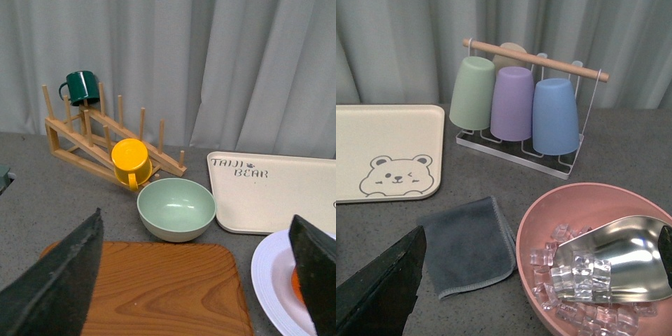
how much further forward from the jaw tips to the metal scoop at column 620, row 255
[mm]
Looks like 153 mm.
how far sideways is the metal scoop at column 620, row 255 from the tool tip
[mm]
Just about 113 mm right.
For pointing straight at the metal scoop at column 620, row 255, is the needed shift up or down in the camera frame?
Go down to aim at the metal scoop at column 620, row 255.
